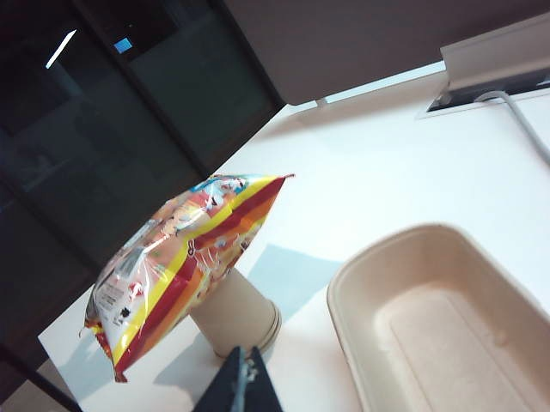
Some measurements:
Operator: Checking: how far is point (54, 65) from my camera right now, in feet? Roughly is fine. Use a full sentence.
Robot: Point (54, 65) is at a depth of 8 feet.
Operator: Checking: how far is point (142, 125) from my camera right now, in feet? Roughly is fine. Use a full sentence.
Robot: Point (142, 125) is at a depth of 9 feet.
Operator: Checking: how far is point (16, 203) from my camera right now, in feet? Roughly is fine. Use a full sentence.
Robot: Point (16, 203) is at a depth of 8 feet.
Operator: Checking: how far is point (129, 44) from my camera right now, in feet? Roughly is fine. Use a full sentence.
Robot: Point (129, 44) is at a depth of 9 feet.
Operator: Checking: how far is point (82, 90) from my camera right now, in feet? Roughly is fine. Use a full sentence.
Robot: Point (82, 90) is at a depth of 9 feet.
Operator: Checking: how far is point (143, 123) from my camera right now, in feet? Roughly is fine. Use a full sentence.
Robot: Point (143, 123) is at a depth of 10 feet.
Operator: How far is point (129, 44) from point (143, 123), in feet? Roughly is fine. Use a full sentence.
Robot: The real-world distance between point (129, 44) and point (143, 123) is approximately 2 feet.
